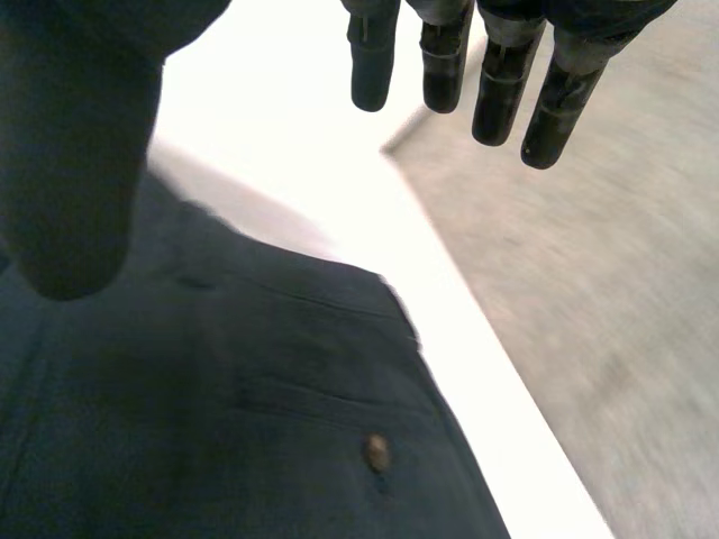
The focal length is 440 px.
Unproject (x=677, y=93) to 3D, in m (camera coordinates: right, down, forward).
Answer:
(0.426, -0.228, 0.579)

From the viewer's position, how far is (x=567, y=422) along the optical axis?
1.841ft

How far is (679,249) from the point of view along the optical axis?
0.530 meters

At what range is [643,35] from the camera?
633 mm

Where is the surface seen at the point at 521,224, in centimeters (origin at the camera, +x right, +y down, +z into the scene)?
(25.7, -6.5, 68.3)

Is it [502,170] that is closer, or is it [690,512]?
[690,512]

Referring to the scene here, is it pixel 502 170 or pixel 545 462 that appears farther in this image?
pixel 502 170

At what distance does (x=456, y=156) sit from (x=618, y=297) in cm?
37.8

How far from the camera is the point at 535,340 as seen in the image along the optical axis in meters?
0.620

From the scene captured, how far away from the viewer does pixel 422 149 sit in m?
0.876

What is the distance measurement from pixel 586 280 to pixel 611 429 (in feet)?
0.623

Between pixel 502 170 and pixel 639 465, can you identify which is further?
pixel 502 170

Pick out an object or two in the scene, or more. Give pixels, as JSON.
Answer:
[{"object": "small button", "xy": [378, 453]}, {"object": "shorts", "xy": [246, 427]}]

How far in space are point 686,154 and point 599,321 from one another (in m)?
0.237

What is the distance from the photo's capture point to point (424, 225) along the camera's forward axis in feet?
2.578

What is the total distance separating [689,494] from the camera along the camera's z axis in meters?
0.464

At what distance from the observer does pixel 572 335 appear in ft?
1.927

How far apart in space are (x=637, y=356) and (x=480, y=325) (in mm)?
200
